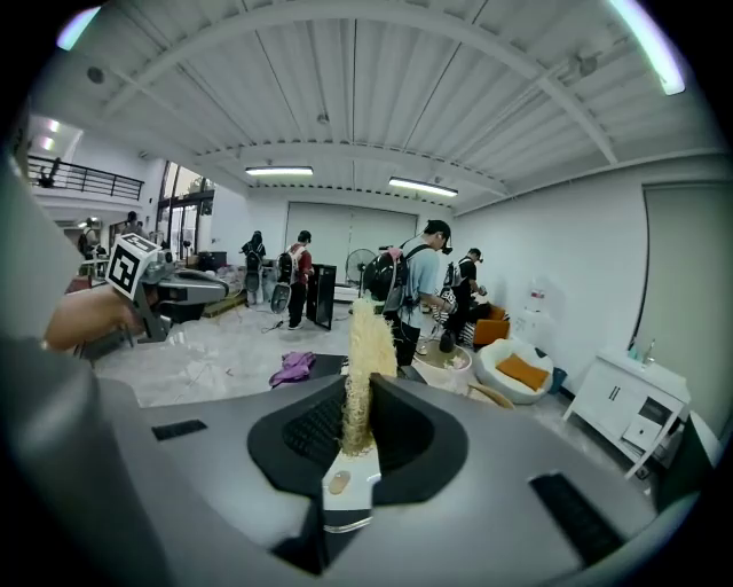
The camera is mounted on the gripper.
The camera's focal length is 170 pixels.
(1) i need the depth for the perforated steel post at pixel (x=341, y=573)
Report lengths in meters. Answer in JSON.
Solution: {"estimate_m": null}
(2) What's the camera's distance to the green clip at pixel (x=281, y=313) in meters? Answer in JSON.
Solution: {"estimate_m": null}
